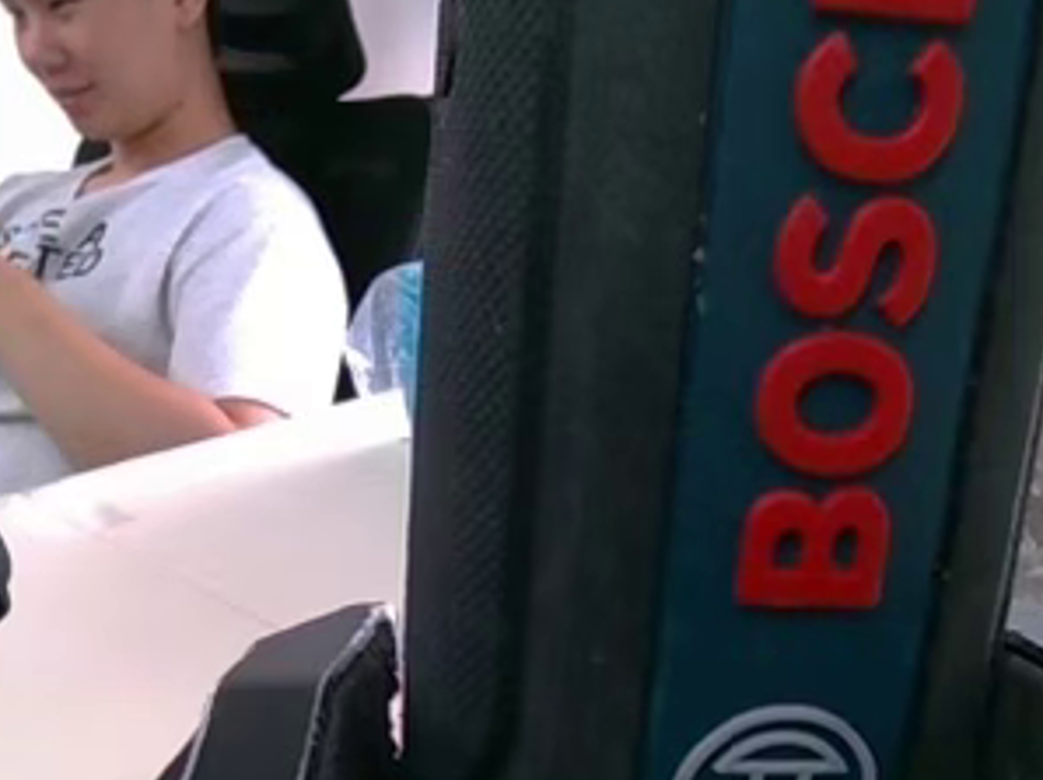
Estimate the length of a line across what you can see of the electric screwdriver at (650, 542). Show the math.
Real size ≈ 3.2 cm
Endpoints: (410, 527), (1011, 566)
Size in the image = √((1011 − 410)² + (566 − 527)²) = 602 px
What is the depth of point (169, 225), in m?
1.045
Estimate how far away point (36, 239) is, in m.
1.109
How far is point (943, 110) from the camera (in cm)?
6.3
